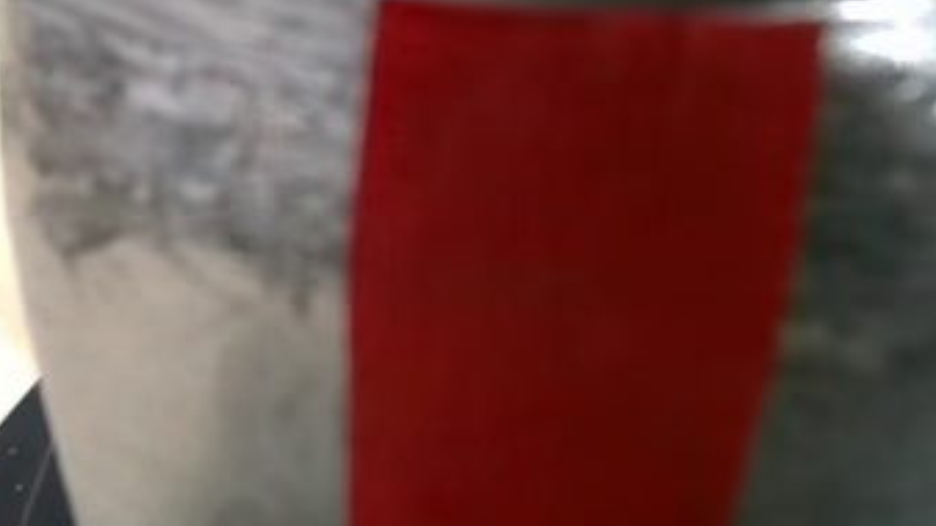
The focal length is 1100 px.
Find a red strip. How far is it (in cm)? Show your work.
Position in the image: (577, 422)
Edges: (350, 412), (751, 443)
Span in pixels = sqrt((751 - 350)**2 + (443 - 412)**2) = 402 px
Real span ~ 2.0 cm
Distance from the camera = focal length * real span / span in pixels = 1100 * 2.0 / 402 = 5.5 cm
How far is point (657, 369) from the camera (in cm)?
5.4
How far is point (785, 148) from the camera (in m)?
0.05
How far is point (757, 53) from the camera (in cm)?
5.1
